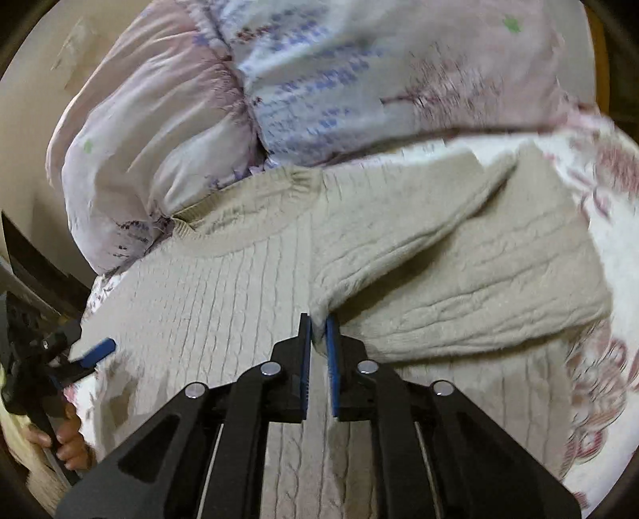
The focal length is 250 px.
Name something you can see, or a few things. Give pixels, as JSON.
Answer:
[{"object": "floral bedsheet", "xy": [599, 224]}]

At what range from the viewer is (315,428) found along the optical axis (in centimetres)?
11.1

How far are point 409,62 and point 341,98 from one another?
7.8cm

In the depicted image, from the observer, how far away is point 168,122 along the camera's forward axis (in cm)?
21.6

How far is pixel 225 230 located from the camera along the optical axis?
0.249 metres

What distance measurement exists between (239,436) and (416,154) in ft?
0.831

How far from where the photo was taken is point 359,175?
203mm

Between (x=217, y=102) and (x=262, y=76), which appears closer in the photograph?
(x=262, y=76)

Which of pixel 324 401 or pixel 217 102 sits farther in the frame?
pixel 217 102

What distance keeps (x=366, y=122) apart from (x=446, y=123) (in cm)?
8.5

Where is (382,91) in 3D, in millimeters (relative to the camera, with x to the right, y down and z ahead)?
(59, -160, 185)

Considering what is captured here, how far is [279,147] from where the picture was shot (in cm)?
25.0

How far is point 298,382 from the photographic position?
76mm

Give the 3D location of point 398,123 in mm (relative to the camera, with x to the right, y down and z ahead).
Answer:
(78, -136, 207)

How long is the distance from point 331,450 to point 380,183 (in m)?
0.188

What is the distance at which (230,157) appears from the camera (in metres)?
0.255

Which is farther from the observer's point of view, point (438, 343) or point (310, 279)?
point (310, 279)

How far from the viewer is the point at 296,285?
0.168 m
